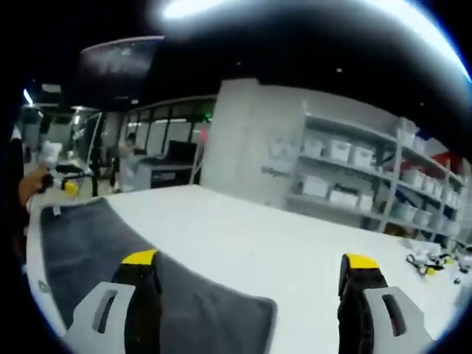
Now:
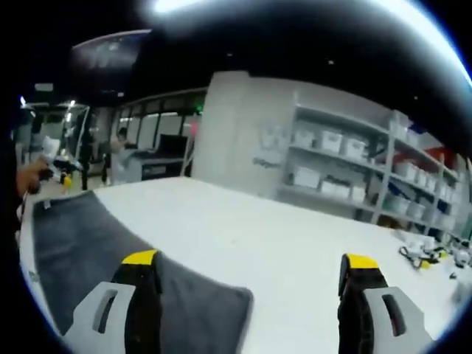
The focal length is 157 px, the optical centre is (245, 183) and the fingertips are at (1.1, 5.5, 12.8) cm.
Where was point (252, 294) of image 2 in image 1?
[275, 304]
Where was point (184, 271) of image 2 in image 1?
[207, 284]
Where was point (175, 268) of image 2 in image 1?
[197, 281]
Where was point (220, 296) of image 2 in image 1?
[243, 306]
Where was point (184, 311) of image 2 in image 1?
[208, 323]
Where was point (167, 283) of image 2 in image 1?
[189, 296]
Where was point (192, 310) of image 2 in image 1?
[217, 322]
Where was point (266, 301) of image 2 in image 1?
[287, 310]
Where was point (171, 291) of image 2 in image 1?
[195, 304]
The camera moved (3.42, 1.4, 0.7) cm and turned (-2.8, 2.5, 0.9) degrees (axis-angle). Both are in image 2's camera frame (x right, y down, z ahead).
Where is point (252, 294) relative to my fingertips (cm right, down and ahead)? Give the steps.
Same point in image 1: (275, 304)
Lens distortion: too large to triangulate
Depth ≈ 23.4 cm
Right of the camera ≈ 1.2 cm
Down from the camera ≈ 20.2 cm
From the fingertips = (right, down, depth) - fingertips = (1.2, 20.2, 23.4) - (1.1, 5.5, 12.8) = (0.1, 14.7, 10.6) cm
Would closing now pinch that exact spot? no
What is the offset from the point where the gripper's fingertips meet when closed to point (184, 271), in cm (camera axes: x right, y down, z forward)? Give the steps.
Same point in image 1: (207, 284)
Lens distortion: too large to triangulate
Depth ≈ 26.4 cm
Right of the camera ≈ -12.4 cm
Down from the camera ≈ 17.9 cm
From the fingertips = (right, down, depth) - fingertips = (-12.4, 17.9, 26.4) - (1.1, 5.5, 12.8) = (-13.5, 12.4, 13.6) cm
Would closing now pinch that exact spot? no
